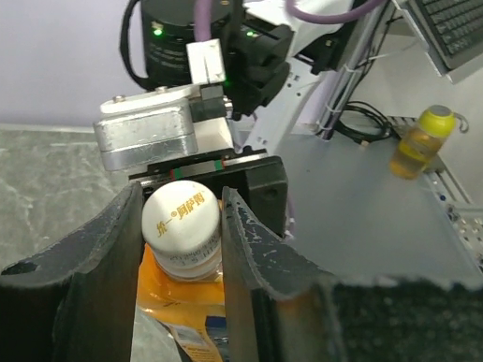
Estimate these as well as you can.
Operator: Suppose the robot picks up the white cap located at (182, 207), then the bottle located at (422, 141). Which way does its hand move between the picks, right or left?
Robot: right
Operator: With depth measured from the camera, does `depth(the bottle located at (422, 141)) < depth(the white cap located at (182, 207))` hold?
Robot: no
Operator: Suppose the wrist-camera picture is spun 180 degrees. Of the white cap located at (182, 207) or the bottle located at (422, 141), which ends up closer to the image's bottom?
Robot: the bottle
